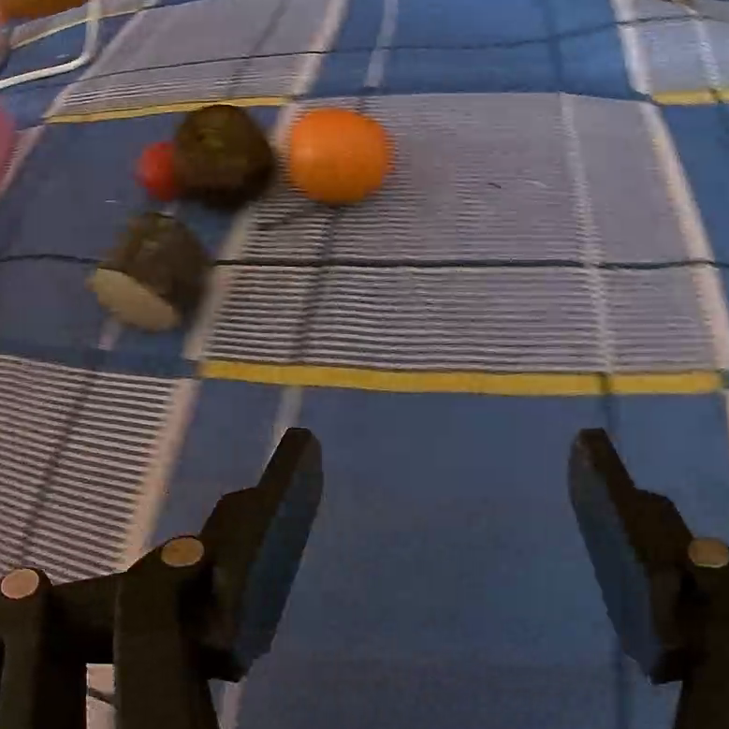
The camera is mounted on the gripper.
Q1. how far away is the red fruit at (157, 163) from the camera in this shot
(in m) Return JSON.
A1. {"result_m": 0.220}

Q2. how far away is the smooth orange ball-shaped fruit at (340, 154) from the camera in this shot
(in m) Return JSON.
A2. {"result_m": 0.202}

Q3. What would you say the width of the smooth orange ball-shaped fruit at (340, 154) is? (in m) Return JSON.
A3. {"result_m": 0.039}

